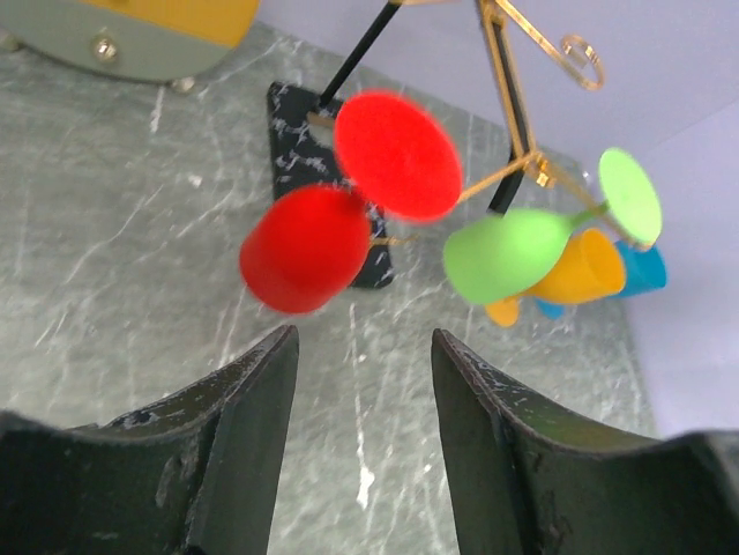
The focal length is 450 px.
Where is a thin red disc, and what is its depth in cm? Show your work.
Position in the image: (398, 156)
Opposite edges: (336, 123), (461, 190)
Apparent span = √((461 - 336)² + (190 - 123)²) = 142 px
Actual span ≈ 7.3 cm
Distance = focal length · actual span / apparent span = 450 · 7.3 / 142 = 23.1 cm
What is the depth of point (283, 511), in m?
0.404
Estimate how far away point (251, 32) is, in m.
0.584
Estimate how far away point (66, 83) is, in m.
0.431
